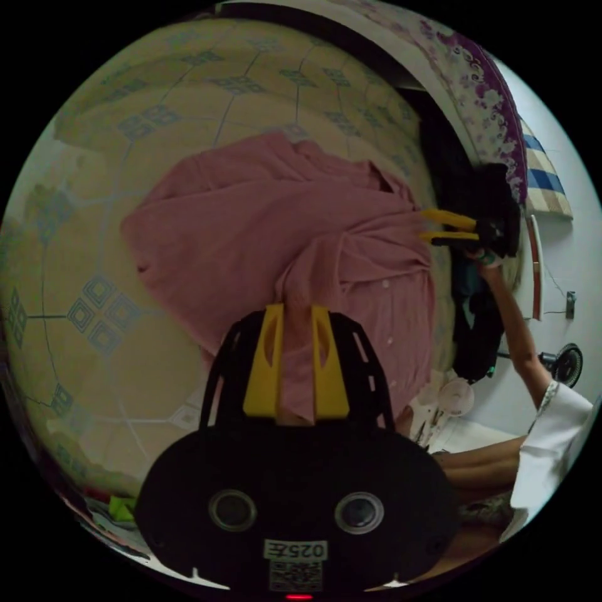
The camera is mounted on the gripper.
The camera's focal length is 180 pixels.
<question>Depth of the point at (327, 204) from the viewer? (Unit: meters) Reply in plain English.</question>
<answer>The camera sees the point at (327, 204) at a depth of 0.201m.</answer>
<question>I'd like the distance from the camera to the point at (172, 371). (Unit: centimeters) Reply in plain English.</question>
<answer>From the viewpoint of this photo, the point at (172, 371) is 13.9cm away.</answer>
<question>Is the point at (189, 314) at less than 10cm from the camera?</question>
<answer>No.</answer>
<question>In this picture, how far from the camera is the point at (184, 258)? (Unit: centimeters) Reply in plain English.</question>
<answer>The point at (184, 258) sits 13.8cm from the camera.</answer>
